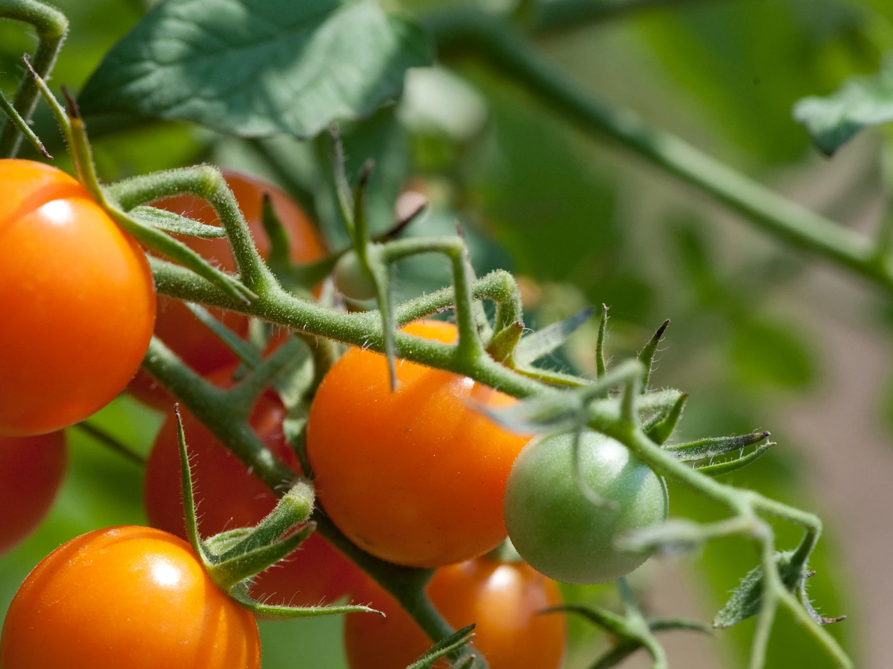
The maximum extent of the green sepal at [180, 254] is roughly 1.9 cm.
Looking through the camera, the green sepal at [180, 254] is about 19.1 cm away.
